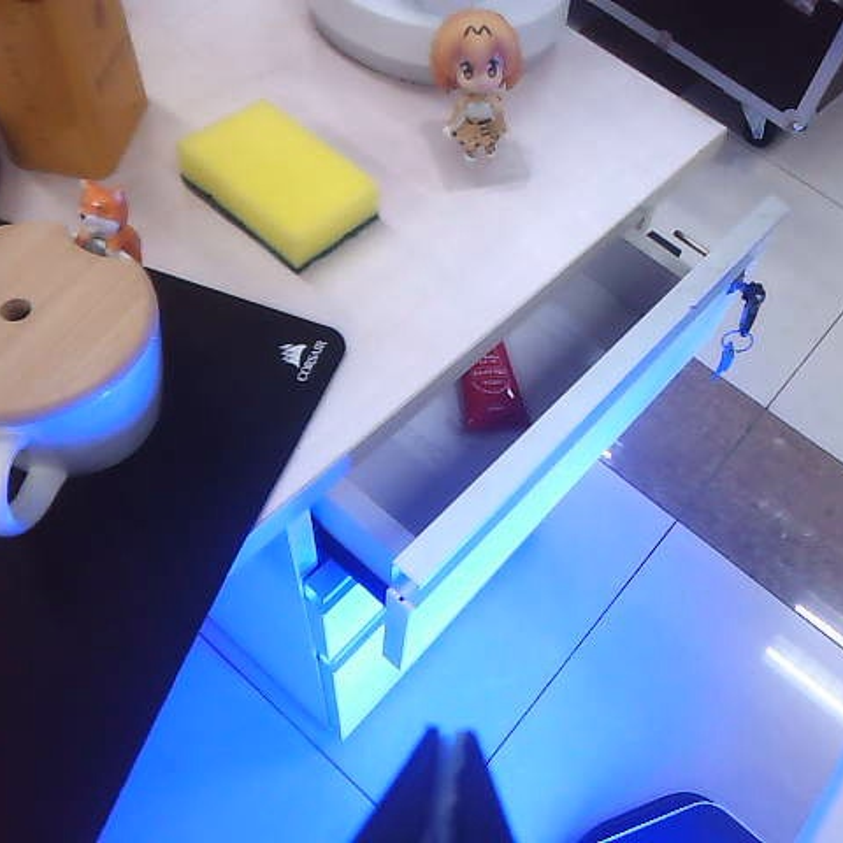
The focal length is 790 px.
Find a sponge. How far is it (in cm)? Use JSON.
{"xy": [257, 162], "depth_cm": 47.0}
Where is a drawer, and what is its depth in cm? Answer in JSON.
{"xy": [615, 315], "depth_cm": 61.6}
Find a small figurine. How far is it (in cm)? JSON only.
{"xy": [475, 48], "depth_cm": 47.0}
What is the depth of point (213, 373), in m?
0.424
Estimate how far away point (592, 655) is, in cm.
115.0
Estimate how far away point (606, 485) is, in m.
1.300
